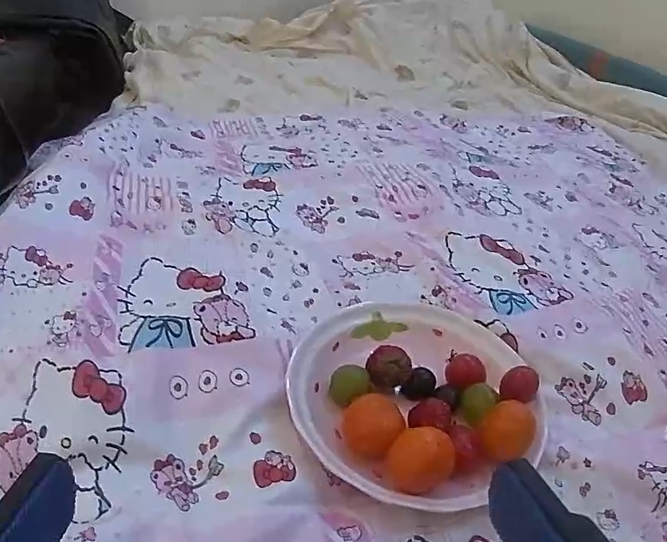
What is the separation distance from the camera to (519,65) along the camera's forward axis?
1.28 meters

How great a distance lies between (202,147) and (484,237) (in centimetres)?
44.6

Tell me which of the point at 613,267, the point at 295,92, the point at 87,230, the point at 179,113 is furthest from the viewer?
the point at 295,92

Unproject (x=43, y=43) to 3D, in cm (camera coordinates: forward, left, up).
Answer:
(83.6, 59.8, 50.8)

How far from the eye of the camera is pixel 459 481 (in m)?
0.30

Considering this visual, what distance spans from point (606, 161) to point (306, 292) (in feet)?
2.36

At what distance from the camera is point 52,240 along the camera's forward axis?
41.6 cm

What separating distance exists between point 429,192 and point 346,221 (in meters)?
0.13

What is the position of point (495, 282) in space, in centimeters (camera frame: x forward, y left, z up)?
(48.0, -16.4, -0.9)

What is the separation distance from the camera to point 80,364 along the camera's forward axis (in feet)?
1.03

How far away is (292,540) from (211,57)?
1.25 meters

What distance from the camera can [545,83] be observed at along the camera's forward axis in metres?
1.18

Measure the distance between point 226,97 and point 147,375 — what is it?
788 mm

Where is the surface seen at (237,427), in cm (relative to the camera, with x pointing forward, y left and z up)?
(31.6, 6.4, -10.6)

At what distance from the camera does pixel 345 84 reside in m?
1.08

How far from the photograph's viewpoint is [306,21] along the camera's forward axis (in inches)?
54.16

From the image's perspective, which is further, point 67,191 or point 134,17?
point 134,17

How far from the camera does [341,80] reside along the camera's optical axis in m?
1.12

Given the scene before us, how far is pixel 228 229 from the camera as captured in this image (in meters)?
0.51

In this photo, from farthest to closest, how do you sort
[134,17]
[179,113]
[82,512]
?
[134,17] > [179,113] > [82,512]

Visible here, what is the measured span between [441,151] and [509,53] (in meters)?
0.85

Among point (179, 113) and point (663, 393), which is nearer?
point (663, 393)

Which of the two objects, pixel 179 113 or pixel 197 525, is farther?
pixel 179 113
